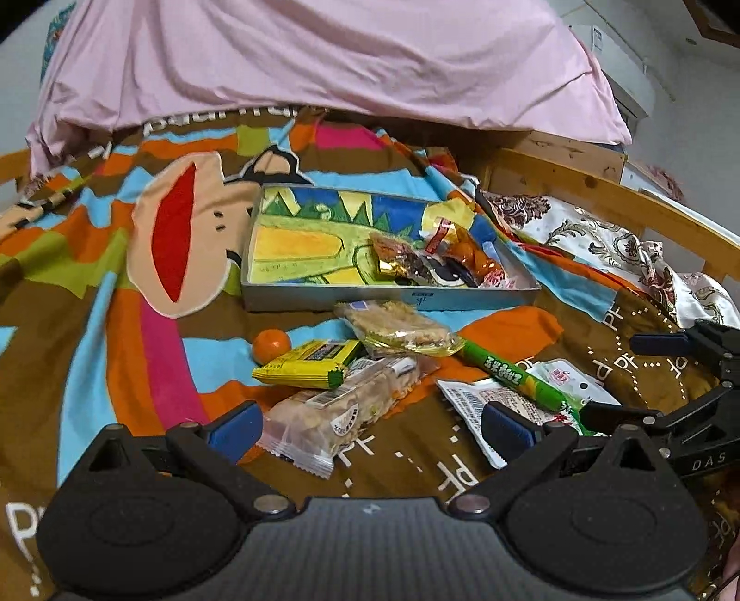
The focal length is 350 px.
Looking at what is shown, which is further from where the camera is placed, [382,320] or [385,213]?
[385,213]

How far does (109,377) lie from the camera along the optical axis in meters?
0.185

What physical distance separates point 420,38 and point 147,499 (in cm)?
85.3

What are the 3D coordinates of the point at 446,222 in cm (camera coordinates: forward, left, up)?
(44.3, -10.0, 13.4)

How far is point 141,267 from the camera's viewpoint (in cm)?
30.6

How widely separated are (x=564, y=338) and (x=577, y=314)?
3.78 inches

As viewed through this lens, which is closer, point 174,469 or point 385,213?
point 174,469

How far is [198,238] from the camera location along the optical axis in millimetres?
373

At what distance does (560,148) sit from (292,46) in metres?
0.641

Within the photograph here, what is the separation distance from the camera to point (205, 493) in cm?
5.7

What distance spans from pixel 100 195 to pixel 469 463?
1.775 feet

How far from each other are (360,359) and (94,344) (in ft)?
0.676

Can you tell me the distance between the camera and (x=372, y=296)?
342 millimetres

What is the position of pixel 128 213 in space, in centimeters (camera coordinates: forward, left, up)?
(32.6, 29.9, 13.2)

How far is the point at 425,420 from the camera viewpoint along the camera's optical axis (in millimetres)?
229

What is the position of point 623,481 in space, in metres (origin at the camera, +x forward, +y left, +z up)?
(0.054, -0.055, -0.035)

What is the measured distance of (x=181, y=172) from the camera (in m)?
0.423

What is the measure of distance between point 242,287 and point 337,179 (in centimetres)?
32.1

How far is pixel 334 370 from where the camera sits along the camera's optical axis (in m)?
0.205

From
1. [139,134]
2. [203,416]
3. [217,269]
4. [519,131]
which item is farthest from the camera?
[519,131]

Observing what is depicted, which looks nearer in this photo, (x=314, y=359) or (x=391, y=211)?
(x=314, y=359)

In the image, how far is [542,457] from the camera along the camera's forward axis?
0.073 meters

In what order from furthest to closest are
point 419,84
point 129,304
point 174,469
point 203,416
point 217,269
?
point 419,84
point 217,269
point 129,304
point 203,416
point 174,469
